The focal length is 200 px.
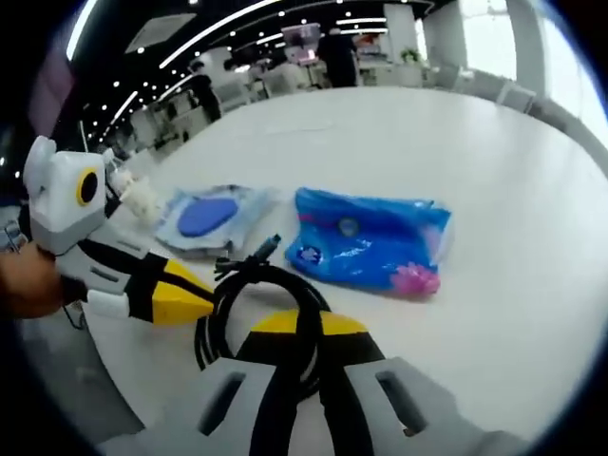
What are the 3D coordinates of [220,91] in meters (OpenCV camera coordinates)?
(-1.205, -1.844, 2.166)

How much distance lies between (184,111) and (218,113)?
207.8 centimetres

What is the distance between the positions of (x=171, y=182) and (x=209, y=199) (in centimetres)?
25.3

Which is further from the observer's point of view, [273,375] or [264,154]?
[264,154]

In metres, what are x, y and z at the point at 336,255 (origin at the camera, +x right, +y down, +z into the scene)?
(0.025, 0.026, 0.168)

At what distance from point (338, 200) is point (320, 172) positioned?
130 millimetres

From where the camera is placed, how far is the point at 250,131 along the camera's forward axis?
1.740 feet

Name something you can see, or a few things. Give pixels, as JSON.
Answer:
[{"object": "cable", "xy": [251, 290]}]

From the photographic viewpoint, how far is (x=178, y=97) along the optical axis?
3485 mm

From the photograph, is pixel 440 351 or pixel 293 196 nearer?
pixel 440 351

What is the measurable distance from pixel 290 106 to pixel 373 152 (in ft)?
1.736

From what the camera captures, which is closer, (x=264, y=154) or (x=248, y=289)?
(x=248, y=289)

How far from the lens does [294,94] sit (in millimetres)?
882

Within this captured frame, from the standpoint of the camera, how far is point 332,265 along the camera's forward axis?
164mm

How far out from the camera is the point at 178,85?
11.255ft

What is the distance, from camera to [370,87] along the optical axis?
0.742 m

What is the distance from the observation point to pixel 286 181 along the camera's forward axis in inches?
11.09

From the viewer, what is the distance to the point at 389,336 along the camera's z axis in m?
0.117
